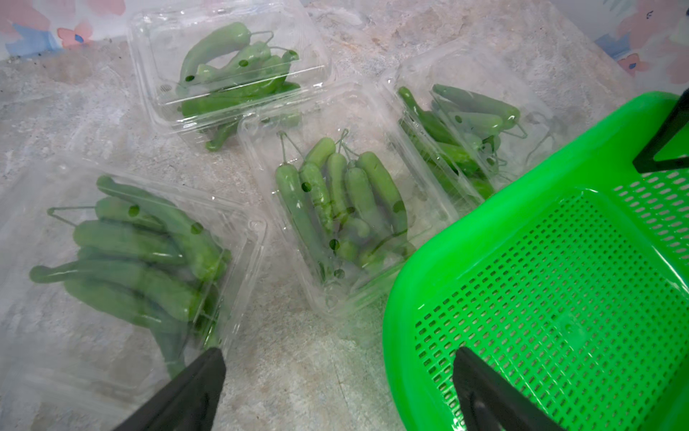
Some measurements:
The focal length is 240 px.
need to line up on the container at (87, 360), how much each way
(in mm) Answer: left: 192mm / down: 84mm
I need the approach-axis distance from the fingertips to the green basket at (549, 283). (in mm) Answer: 122mm
Align with the green basket: left or right? Answer: right
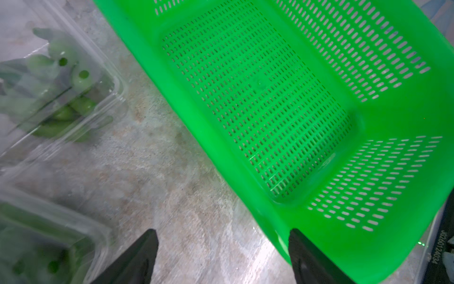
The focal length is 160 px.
need to line up on the green basket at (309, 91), how much each way
(in mm) Answer: right: 132mm / up: 47mm
I need the approach-axis distance from the fingertips to the green basket. (in mm) Answer: 188mm
Align with the container at (63, 86): left or right? Answer: left
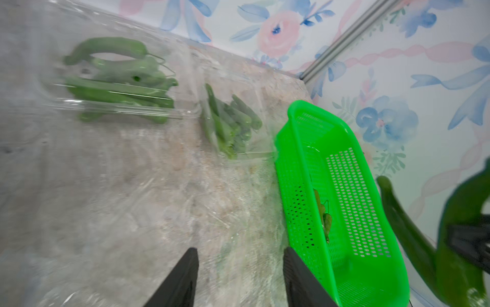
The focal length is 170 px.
need to line up on the container at (128, 72), how much each way
(in mm) Answer: left: 152mm / up: 79mm
I need the approach-axis distance from the fingertips to the green basket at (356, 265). (in mm) Answer: 183mm
Align with the green basket: left or right? Answer: right
